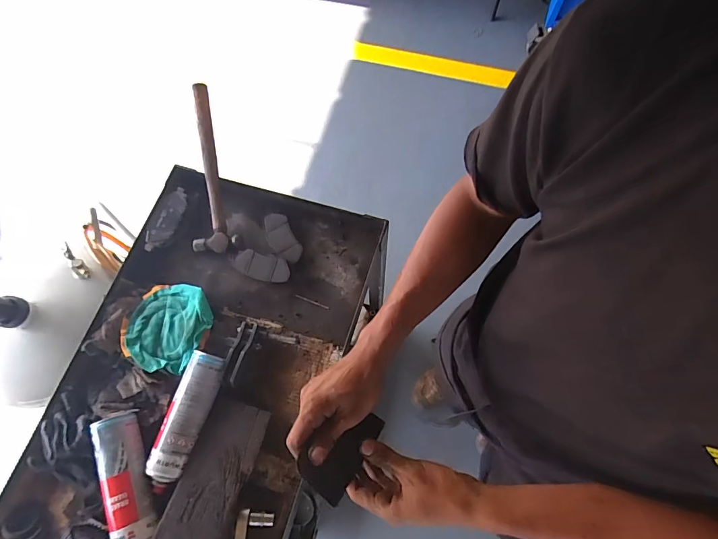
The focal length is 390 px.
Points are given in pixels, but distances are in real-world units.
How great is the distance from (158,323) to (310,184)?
1.257 m

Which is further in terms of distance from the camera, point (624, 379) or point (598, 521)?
point (598, 521)

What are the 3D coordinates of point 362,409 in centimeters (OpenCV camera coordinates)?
(0.4, 16.0, 44.8)

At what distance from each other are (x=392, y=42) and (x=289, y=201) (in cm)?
178.0

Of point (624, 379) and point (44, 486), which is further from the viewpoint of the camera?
point (44, 486)

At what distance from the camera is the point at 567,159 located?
24.4 centimetres

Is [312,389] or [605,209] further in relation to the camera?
[312,389]

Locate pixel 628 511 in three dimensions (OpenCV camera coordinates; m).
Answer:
(0.259, 0.233, 0.378)

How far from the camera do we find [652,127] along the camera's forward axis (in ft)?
0.650

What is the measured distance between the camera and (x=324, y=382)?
0.450 metres

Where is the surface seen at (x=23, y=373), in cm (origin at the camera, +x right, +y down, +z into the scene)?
(-70.1, 21.7, 81.8)

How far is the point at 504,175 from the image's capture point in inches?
14.39

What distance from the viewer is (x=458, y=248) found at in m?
0.501

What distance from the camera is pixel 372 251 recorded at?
0.763m

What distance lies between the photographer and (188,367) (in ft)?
2.176

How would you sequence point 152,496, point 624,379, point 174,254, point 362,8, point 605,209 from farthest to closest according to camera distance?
1. point 362,8
2. point 174,254
3. point 152,496
4. point 624,379
5. point 605,209

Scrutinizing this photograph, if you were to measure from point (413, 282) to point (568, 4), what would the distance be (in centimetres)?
203.7

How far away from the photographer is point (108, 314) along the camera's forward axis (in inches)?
28.23

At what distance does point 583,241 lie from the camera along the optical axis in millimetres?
248

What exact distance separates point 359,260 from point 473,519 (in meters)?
0.470

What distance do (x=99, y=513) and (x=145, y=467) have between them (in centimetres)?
9.6

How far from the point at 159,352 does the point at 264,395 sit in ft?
0.671

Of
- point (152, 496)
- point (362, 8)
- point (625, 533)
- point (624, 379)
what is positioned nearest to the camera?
point (624, 379)
